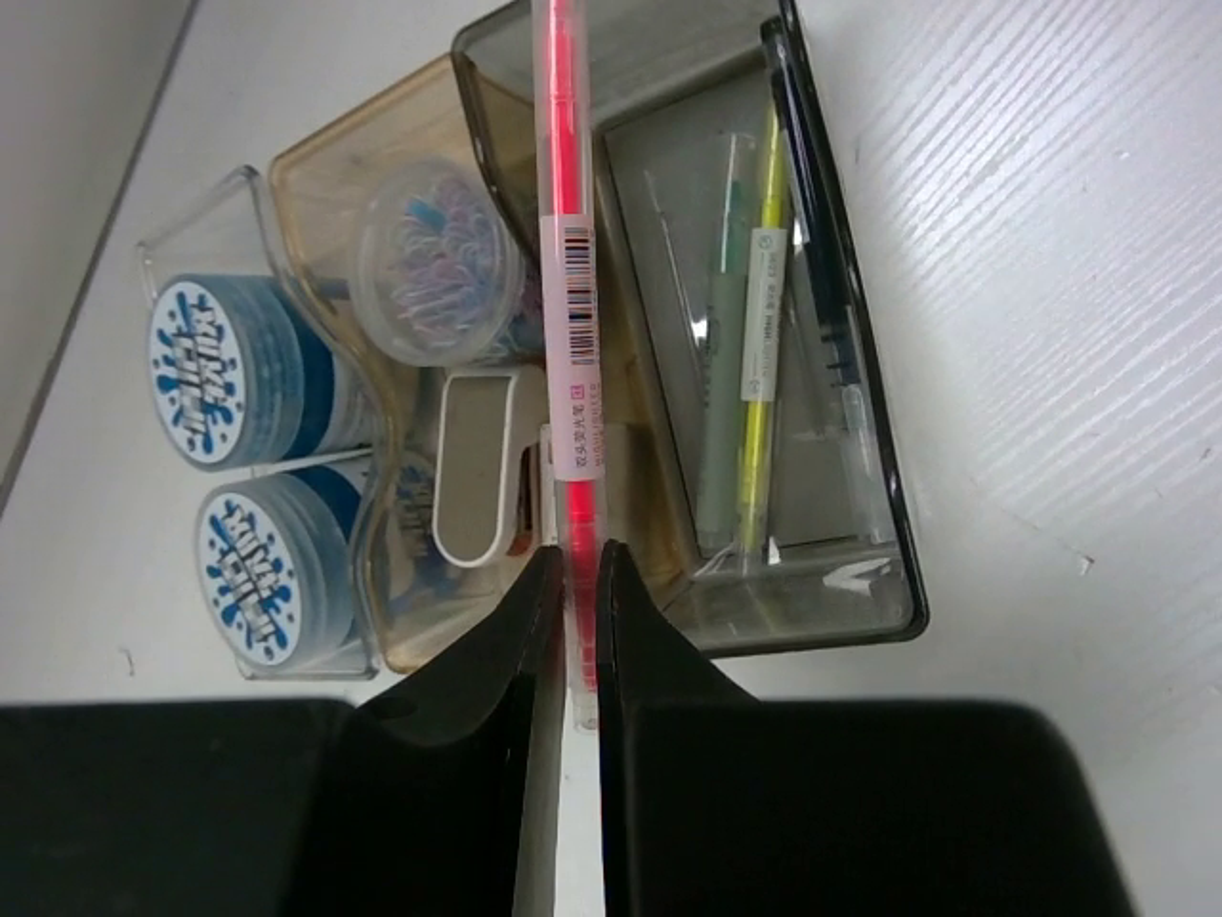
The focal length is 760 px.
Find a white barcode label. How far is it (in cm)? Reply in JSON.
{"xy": [566, 237], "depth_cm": 13.6}
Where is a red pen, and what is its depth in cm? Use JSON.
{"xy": [562, 65], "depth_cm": 13.1}
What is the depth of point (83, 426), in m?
0.42
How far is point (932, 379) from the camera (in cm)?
20.7
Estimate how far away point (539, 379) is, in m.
0.24
